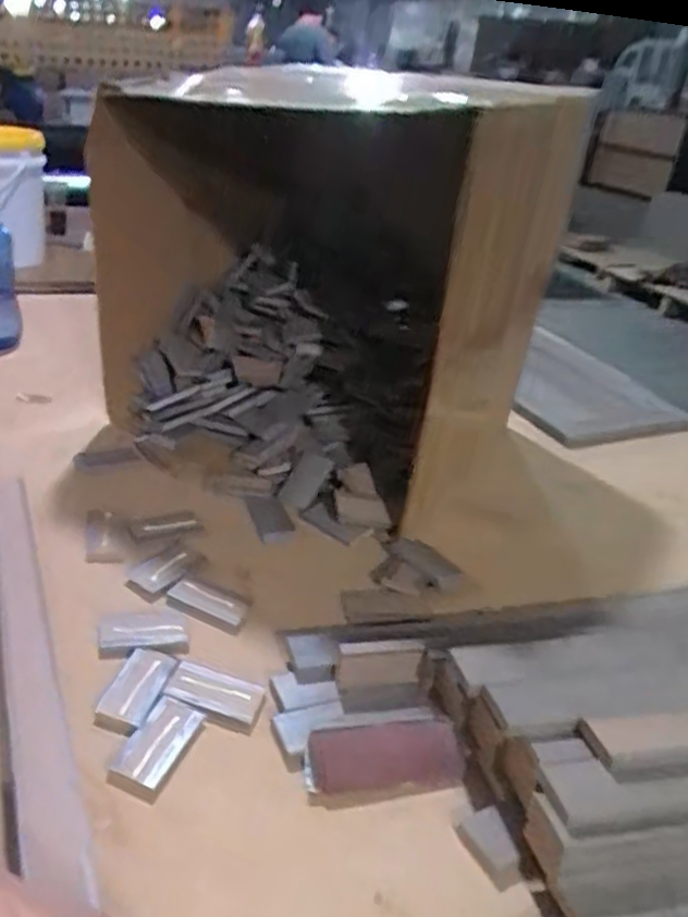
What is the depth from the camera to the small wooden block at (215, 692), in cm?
61.5
